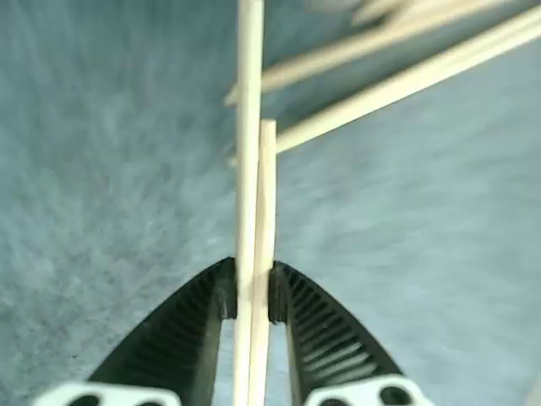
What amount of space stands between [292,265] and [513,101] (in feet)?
0.460

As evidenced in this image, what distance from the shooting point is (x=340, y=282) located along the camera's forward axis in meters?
0.198

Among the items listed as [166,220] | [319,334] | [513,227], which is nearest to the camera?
[319,334]

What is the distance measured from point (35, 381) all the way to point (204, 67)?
15.5 centimetres

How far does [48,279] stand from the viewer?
159 mm

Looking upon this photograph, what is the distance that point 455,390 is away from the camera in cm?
24.2

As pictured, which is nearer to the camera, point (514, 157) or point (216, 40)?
point (216, 40)

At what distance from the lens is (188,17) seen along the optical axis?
14.3 centimetres

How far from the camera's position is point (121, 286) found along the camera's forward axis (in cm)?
16.8

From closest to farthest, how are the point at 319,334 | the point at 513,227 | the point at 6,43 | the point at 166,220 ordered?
the point at 319,334
the point at 6,43
the point at 166,220
the point at 513,227

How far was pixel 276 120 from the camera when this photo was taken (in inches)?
6.50

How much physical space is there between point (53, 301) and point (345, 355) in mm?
134

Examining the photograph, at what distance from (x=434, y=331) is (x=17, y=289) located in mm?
213

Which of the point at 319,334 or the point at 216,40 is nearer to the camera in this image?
the point at 319,334

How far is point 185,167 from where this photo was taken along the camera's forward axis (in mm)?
160

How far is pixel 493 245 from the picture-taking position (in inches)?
8.58

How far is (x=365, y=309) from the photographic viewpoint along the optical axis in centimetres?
20.7

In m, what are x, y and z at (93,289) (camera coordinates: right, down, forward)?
(-0.081, 0.037, 0.165)

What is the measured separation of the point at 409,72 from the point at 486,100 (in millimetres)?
46

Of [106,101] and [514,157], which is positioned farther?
[514,157]

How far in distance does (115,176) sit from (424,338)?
0.189m

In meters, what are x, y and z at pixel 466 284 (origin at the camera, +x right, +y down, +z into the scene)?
(0.107, 0.047, 0.221)

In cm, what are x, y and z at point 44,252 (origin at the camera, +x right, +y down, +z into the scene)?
(-9.6, 2.0, 15.6)
